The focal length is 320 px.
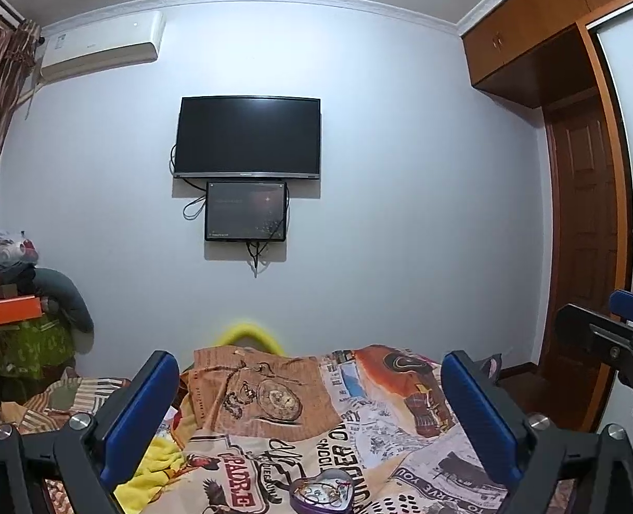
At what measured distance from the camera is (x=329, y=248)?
1.659 m

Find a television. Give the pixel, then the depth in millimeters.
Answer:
(248, 134), 1486 millimeters

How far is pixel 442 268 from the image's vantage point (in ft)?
5.857

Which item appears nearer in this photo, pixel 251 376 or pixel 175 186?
pixel 251 376

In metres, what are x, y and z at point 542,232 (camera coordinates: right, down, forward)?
(1.675, -0.194, 1.936)

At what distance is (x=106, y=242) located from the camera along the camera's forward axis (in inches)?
56.85

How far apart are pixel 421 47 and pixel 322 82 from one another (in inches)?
30.75

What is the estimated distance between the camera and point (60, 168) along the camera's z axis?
53.65 inches

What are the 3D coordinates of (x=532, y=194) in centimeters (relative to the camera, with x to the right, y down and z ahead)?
(157.3, -46.4, 190.4)

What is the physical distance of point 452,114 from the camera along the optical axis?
175.9 cm

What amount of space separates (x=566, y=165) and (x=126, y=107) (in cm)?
283.9

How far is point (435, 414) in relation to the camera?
686 millimetres

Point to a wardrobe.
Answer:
[569,17]

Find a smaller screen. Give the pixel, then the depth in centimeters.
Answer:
[246,211], 150.4 centimeters

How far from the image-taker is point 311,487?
40.3 cm

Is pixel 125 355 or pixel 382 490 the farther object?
pixel 125 355

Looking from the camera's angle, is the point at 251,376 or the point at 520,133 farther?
the point at 520,133

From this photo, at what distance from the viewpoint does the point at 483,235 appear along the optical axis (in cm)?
182.9

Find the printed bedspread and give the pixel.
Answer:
(257, 453)

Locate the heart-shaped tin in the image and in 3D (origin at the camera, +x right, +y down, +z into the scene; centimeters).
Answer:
(322, 494), at (1.1, 36.0, 38.7)

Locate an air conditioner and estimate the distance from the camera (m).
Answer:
(101, 45), 1.217 m

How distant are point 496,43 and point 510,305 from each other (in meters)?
1.744

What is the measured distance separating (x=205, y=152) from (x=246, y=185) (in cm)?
27.3
